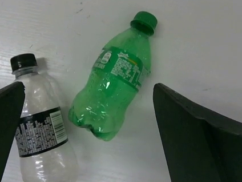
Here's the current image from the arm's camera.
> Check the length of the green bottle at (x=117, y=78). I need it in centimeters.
15.6 cm.
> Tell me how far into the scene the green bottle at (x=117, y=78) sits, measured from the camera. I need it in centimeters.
23.7 cm.
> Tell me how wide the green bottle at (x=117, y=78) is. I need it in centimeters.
5.8 cm.
